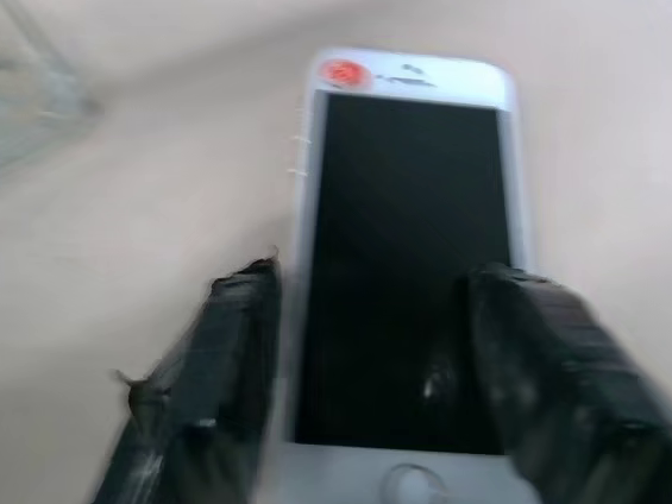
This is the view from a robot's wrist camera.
What depth would a depth sensor at the camera report for the surface at (220, 254)? I need it in meters. Leave out the unit.
=> 0.103
What depth would a depth sensor at the camera report for the surface at (498, 423)? I need it in meters. Leave out the unit.
=> 0.080
What depth would a depth sensor at the camera report for the surface at (32, 226)? I need it in meters. Leave out the unit.
=> 0.106
What depth would a depth sensor at the camera report for the surface at (201, 322)? I need it in meters. Leave out the unit.
=> 0.072
